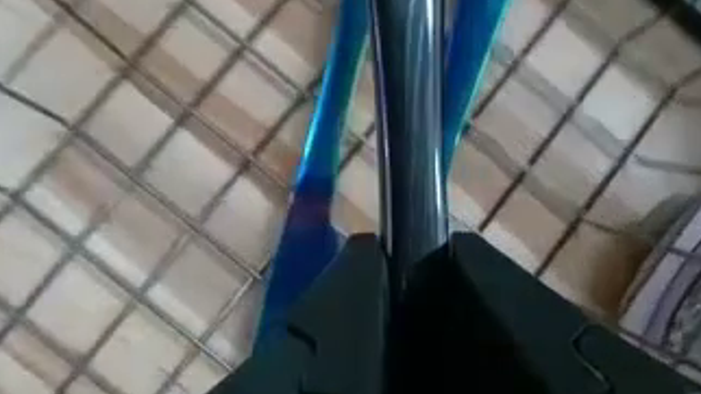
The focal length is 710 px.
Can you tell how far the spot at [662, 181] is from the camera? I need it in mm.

Somewhere near 250mm.

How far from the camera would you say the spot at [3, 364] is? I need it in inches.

Depth: 8.9in.

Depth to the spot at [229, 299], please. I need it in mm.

It's about 234mm away.

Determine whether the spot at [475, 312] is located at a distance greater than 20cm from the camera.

No

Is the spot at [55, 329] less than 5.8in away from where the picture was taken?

No

